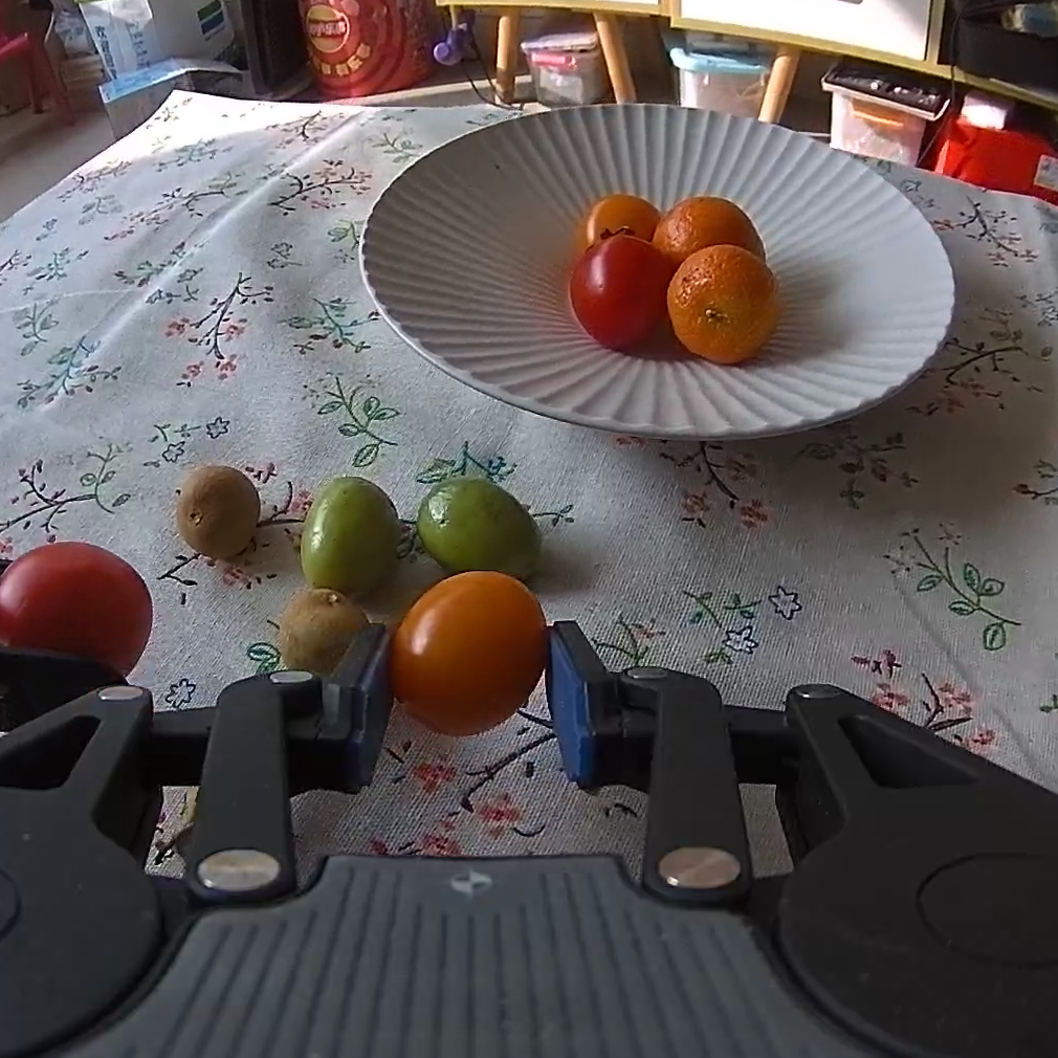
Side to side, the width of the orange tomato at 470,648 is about 1.2in.
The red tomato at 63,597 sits 5.8in from the camera.
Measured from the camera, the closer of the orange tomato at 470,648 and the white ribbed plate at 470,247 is the orange tomato.
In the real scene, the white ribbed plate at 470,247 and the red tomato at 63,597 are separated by 7.4in, point to point.
